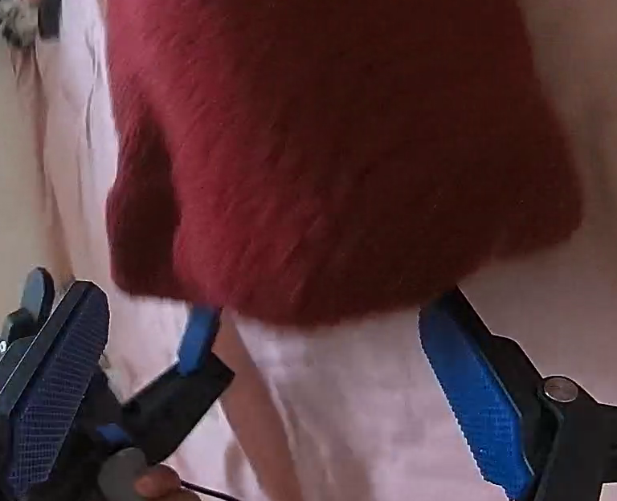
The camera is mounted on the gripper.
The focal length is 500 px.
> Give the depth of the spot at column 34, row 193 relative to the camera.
0.950 m
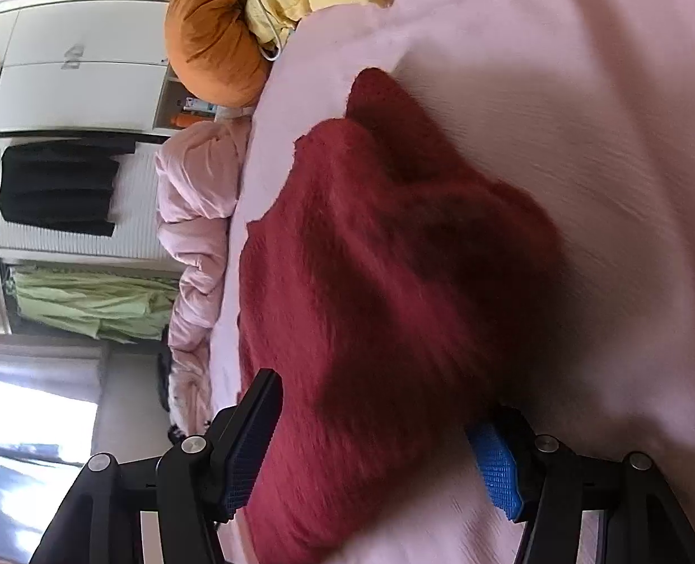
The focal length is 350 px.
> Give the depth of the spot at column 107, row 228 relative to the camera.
1.378 m
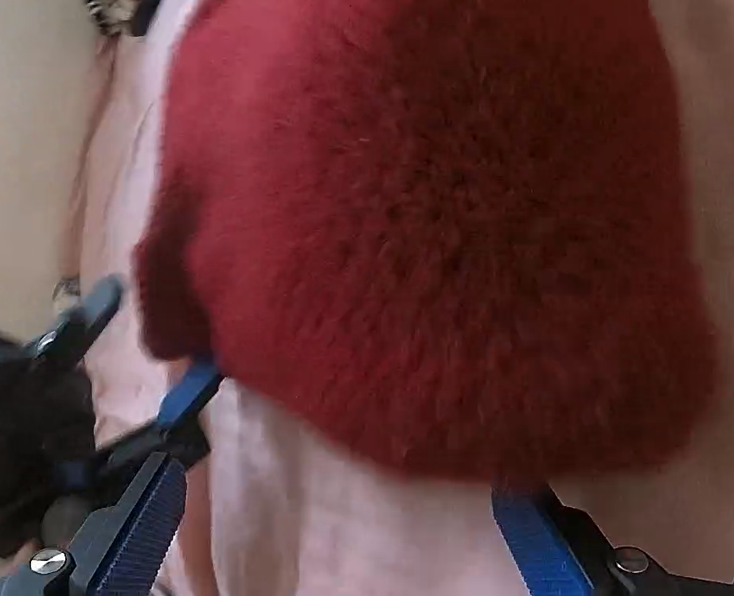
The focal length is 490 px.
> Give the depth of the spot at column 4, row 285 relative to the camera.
0.771 m
